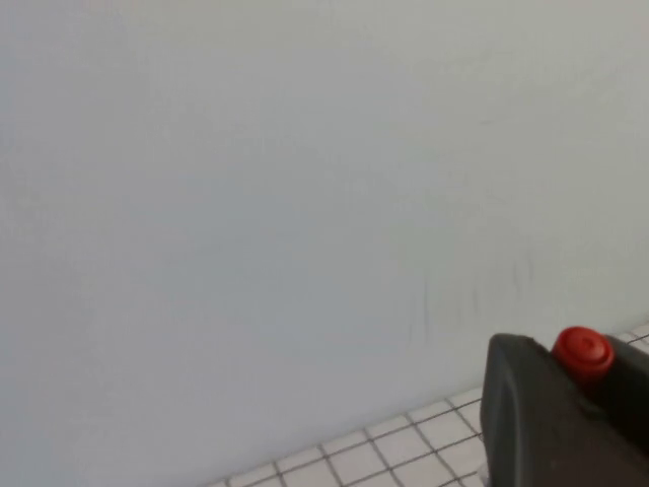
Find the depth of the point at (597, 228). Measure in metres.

~0.63 m

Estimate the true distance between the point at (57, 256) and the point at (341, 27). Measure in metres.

~0.26 m

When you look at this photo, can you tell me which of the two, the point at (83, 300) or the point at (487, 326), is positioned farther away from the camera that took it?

the point at (487, 326)

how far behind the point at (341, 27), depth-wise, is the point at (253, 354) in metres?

~0.09 m

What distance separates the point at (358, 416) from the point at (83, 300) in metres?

~0.30 m

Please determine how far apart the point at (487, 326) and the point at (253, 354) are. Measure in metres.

~0.25 m

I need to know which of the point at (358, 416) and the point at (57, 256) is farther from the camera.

the point at (358, 416)

